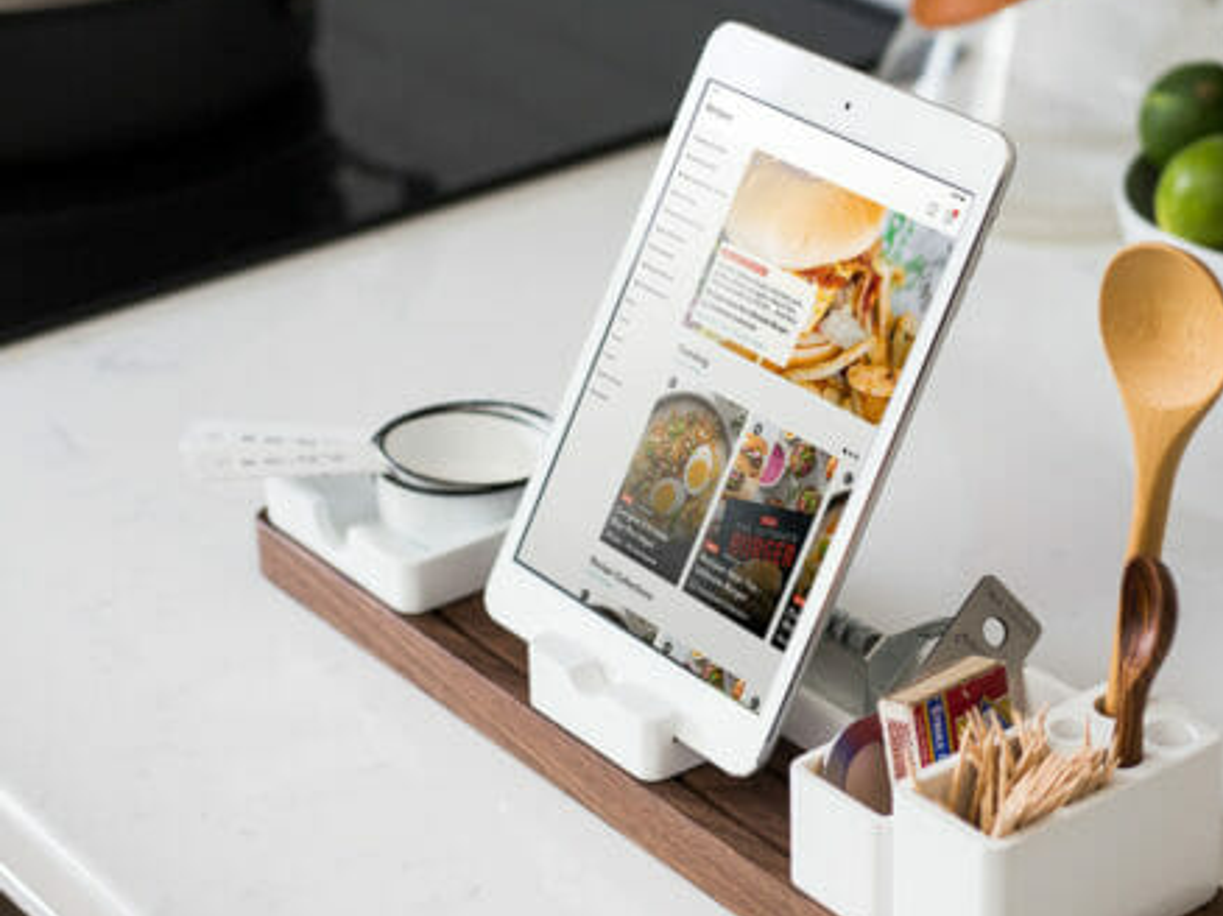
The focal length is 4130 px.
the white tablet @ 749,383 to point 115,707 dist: 0.7 feet
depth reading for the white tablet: 3.9 feet
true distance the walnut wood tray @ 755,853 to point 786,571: 0.3 feet
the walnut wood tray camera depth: 3.8 feet
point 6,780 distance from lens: 4.0 feet
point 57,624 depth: 4.3 feet
